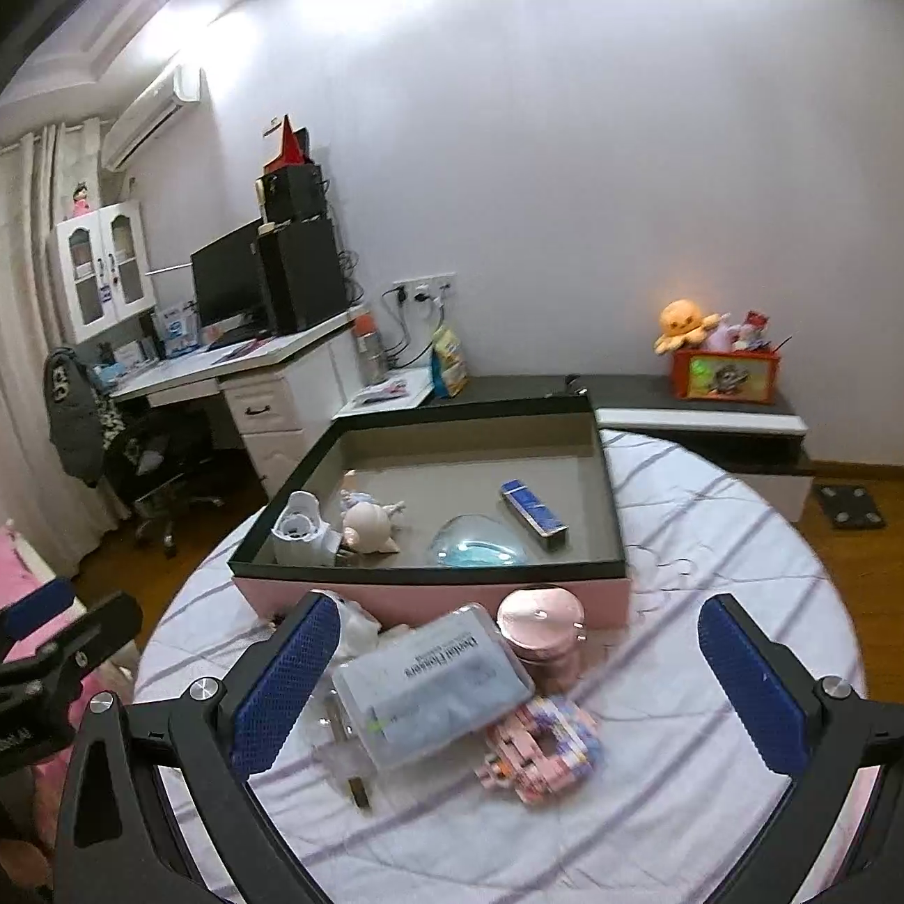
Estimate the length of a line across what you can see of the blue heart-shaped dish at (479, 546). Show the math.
Actual size ≈ 6.3 cm
Edges: (431, 542), (519, 539)
Size in pixels = √((519 - 431)² + (542 - 539)²) = 88 px
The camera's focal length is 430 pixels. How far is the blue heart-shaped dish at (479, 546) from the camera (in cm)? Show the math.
Depth = focal length · actual size / size in pixels = 430 · 6.3 / 88 = 30.8 cm
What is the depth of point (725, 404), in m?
1.178
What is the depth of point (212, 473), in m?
1.996
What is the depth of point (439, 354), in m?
1.339
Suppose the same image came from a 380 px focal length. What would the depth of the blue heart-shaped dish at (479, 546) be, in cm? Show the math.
Depth = focal length · actual size / size in pixels = 380 · 6.3 / 88 = 27.2 cm
